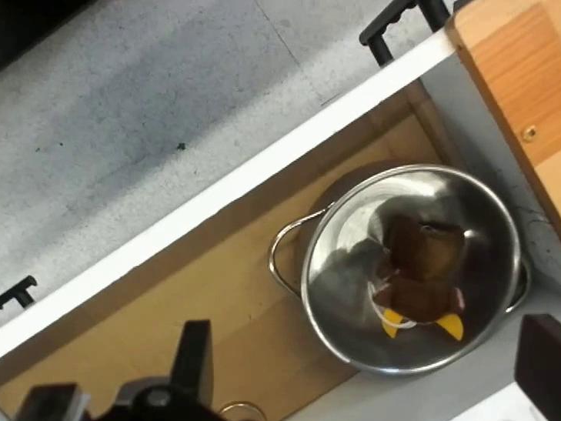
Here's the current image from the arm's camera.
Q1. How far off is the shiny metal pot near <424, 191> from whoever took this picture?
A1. Depth: 12.5 inches.

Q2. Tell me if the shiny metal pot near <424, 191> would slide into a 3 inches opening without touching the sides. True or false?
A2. False

